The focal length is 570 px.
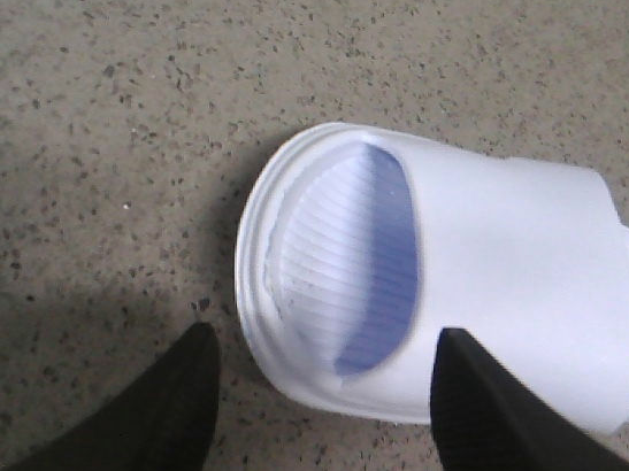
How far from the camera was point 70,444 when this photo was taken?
7.3 centimetres

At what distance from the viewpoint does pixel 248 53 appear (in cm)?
20.4

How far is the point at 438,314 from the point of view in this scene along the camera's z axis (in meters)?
0.160

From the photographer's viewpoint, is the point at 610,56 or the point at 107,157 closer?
the point at 107,157

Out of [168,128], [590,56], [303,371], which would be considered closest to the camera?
[303,371]

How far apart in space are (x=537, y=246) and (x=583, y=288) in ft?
0.062

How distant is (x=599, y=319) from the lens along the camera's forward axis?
174 mm

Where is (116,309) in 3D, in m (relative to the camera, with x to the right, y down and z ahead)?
(-0.055, 0.020, 0.161)

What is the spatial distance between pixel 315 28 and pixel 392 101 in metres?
0.043

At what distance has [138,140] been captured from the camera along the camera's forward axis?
0.175 metres

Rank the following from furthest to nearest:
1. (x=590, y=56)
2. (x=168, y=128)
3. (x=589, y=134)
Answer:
(x=590, y=56) > (x=589, y=134) > (x=168, y=128)

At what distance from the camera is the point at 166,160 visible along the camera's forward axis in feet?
0.585

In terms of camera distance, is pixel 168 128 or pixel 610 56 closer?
pixel 168 128

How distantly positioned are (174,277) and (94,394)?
0.037m

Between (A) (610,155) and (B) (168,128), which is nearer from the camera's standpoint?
(B) (168,128)

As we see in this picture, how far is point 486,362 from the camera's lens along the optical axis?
9.8 cm

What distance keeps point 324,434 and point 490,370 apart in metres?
0.102

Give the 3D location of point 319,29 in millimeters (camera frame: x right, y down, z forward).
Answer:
(2, -83, 223)

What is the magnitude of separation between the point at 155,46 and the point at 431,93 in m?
0.121

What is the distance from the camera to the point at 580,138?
29.8cm

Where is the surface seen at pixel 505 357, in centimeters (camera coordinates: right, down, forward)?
(5.4, 3.5, 16.3)

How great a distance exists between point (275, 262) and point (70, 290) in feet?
0.182

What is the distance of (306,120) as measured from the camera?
0.688 feet
